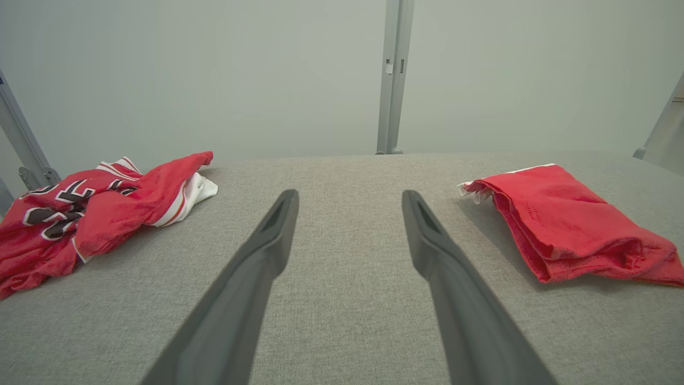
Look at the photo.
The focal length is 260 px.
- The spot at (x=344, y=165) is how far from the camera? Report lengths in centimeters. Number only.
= 44.3
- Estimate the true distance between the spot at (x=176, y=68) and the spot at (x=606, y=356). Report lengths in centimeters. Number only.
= 88.6
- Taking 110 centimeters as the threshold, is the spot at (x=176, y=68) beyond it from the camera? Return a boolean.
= False
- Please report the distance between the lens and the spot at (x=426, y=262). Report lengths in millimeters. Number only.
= 87
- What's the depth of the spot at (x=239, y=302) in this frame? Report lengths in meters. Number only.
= 0.061
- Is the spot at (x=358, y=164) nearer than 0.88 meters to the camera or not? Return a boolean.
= True
